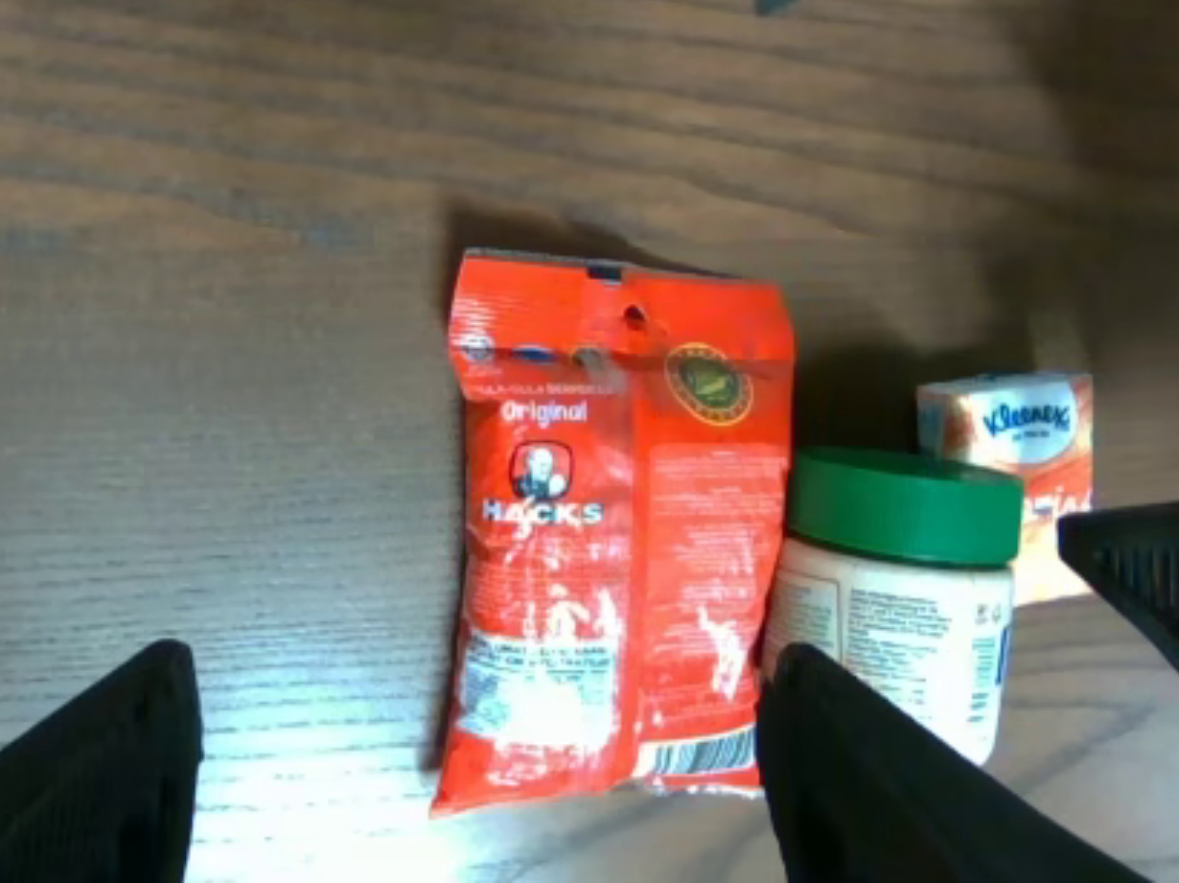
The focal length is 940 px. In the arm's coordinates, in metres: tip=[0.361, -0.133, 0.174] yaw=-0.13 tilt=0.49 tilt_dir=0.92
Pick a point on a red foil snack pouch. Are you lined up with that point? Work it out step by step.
Red foil snack pouch: at (622, 363)
Going straight down, the gripper lands at: (307, 458)
Error right in the picture ≈ 0.085 m
Error up in the picture ≈ 0.029 m
Picture right, in the arm's axes = (cos(yaw), sin(yaw)) = (cos(-0.13), sin(-0.13)) = (0.992, -0.130)
Picture up, in the arm's axes = (-sin(yaw), cos(yaw)) = (0.130, 0.992)
Move = error right × picture right + error up × picture up = 0.085 × (0.992, -0.130) + 0.029 × (0.130, 0.992) = (0.088, 0.018) m
New position = tip + move = (0.361, -0.133) + (0.088, 0.018) = (0.449, -0.115) m
Length of the move = √(0.088² + 0.018²) = 0.090 m
Lined up (within 0.02 m)? 0.090 ≥ 0.02, so no
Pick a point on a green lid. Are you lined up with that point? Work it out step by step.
Green lid: at (904, 507)
Going straight down, the gripper lands at: (307, 458)
Error right in the picture ≈ 0.154 m
Error up in the picture ≈ -0.009 m
Picture right, in the arm's axes = (cos(yaw), sin(yaw)) = (cos(-0.13), sin(-0.13)) = (0.992, -0.130)
Picture up, in the arm's axes = (-sin(yaw), cos(yaw)) = (0.130, 0.992)
Move = error right × picture right + error up × picture up = 0.154 × (0.992, -0.130) + (-0.009) × (0.130, 0.992) = (0.152, -0.029) m
New position = tip + move = (0.361, -0.133) + (0.152, -0.029) = (0.513, -0.162) m
Length of the move = √(0.152² + (-0.029)²) = 0.155 m
Lined up (within 0.02 m)? 0.155 ≥ 0.02, so no
